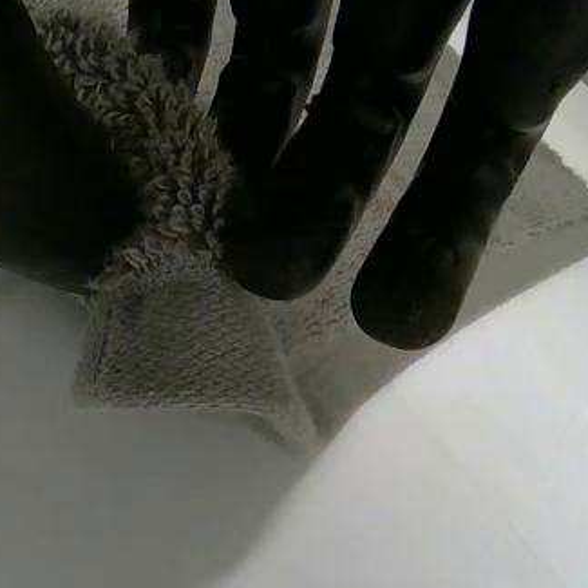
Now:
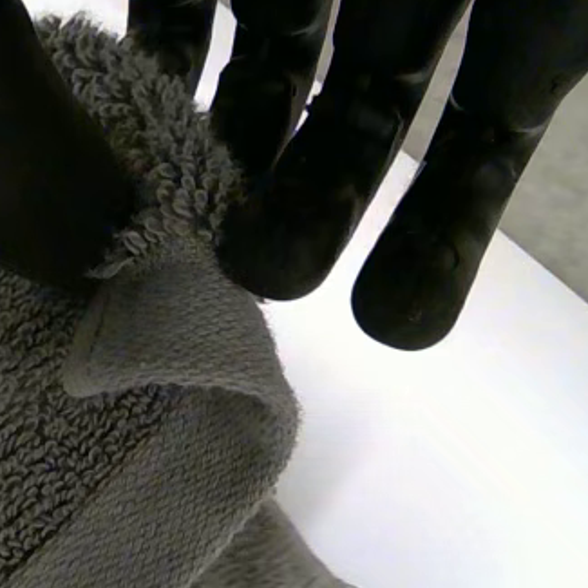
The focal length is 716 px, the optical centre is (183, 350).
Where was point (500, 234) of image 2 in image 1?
out of view
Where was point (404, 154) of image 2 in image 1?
hidden
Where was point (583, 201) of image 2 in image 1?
out of view
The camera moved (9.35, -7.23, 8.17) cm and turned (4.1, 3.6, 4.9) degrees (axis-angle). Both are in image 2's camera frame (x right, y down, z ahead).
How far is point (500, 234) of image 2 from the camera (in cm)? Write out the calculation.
Match in image 1: out of view, so can't triangulate
Depth by eye ~ 54.6 cm
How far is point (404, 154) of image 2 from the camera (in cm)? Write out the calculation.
Match in image 1: hidden, so can't triangulate
Depth by eye ~ 57.1 cm
